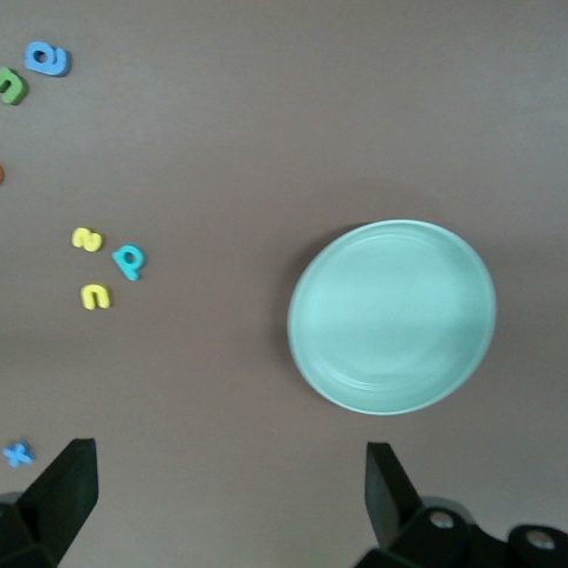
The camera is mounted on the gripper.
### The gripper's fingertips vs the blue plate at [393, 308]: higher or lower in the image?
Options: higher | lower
lower

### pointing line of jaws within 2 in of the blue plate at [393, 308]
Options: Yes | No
No

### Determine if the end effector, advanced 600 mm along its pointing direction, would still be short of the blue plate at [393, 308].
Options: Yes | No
No

